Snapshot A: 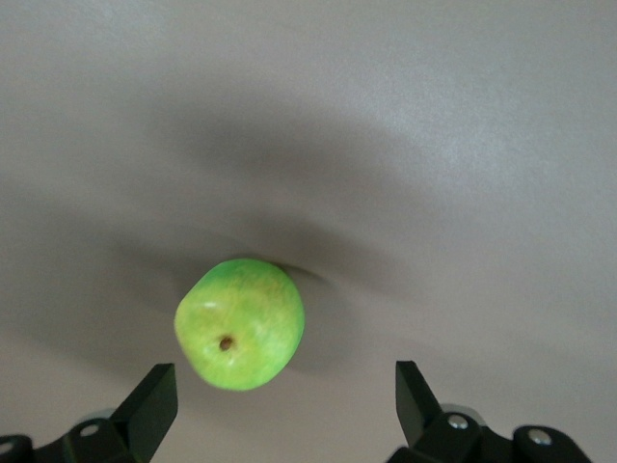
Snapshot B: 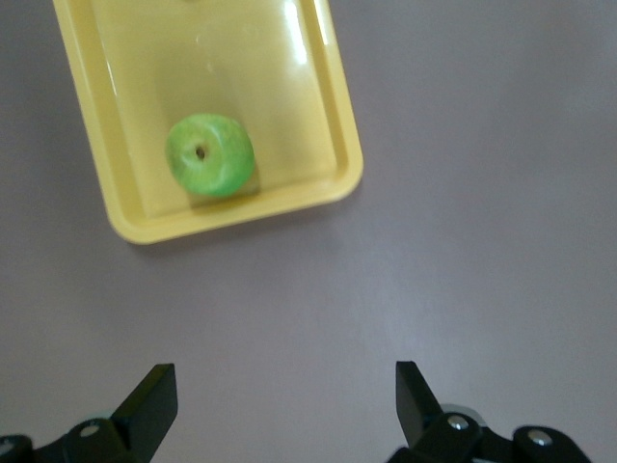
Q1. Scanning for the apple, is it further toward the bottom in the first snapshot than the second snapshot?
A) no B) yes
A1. B)

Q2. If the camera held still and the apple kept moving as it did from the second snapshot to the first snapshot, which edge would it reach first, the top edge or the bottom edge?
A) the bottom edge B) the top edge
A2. A)

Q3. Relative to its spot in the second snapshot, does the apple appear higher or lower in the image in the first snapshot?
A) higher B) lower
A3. B)

